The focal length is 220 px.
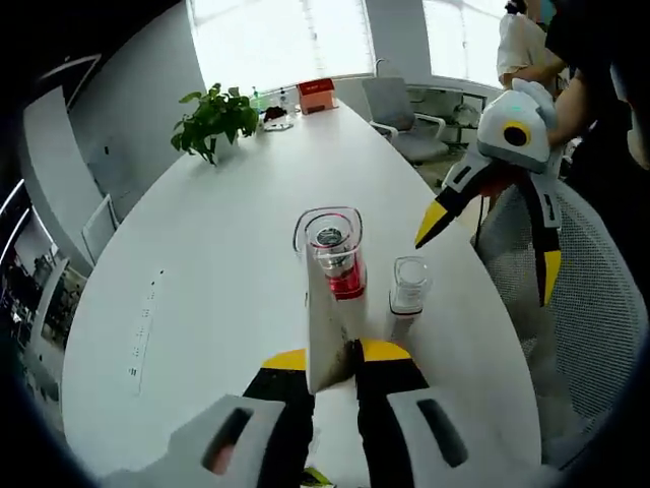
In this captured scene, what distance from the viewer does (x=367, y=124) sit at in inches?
30.38

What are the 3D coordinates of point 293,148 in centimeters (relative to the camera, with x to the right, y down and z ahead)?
(-12.7, -32.5, 68.4)

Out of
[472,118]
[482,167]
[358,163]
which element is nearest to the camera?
[482,167]

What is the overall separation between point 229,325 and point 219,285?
0.266 feet

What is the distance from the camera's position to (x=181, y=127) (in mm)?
1759

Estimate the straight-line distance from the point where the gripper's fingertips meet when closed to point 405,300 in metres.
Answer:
0.065

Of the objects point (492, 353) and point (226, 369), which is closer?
point (492, 353)

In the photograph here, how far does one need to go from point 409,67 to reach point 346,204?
235.8cm

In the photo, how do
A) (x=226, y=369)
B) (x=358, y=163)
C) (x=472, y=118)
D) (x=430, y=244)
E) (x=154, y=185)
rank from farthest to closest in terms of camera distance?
(x=472, y=118)
(x=154, y=185)
(x=358, y=163)
(x=430, y=244)
(x=226, y=369)

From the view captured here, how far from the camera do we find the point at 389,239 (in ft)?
1.086

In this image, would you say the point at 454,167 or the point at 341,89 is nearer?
the point at 454,167

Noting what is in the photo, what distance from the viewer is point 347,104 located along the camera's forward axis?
1933 mm

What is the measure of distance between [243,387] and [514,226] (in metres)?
0.430

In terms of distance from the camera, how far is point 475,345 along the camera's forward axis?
192mm

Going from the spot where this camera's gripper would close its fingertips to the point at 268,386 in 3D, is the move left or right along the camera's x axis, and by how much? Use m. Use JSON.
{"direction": "left", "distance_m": 0.022}

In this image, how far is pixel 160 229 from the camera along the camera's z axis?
1.610 feet

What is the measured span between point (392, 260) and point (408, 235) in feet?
0.196

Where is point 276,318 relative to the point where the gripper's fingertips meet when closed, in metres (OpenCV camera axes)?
(-0.068, 0.049, 0.142)

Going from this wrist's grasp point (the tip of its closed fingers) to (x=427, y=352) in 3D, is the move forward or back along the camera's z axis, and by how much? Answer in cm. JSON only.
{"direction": "forward", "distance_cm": 8.0}

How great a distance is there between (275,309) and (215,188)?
49.1cm

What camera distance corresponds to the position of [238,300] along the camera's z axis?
29.3 centimetres

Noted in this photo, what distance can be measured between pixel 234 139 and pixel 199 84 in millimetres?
1777

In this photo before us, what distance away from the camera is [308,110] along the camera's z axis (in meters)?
1.112

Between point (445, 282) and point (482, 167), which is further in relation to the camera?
point (445, 282)

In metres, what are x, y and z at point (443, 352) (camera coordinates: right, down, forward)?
(0.130, 0.125, 0.199)

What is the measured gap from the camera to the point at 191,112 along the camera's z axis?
1686 millimetres

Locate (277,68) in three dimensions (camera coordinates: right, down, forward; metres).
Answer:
(-0.532, -1.778, 1.606)
